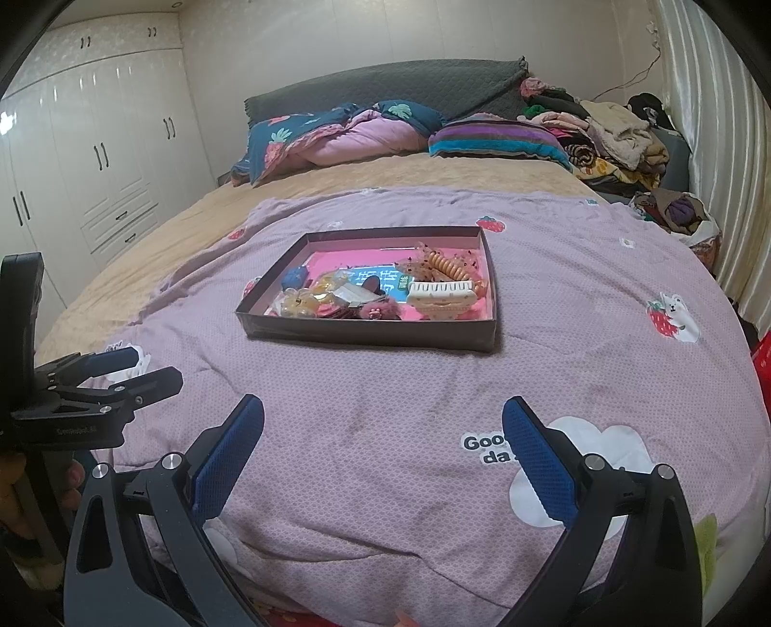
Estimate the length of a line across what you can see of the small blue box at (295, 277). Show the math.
Real span ≈ 4.2 cm
Opposite edges: (280, 283), (308, 274)
Span in pixels = √((308 − 280)² + (283 − 274)²) = 29 px
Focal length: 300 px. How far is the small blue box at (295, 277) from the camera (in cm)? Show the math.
Distance = focal length × real span / span in pixels = 300 × 4.2 / 29 = 43.4 cm
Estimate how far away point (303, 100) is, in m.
1.74
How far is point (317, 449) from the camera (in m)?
0.22
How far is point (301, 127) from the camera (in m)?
1.17
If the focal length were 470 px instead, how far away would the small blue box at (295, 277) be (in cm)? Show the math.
Distance = focal length × real span / span in pixels = 470 × 4.2 / 29 = 68.1 cm
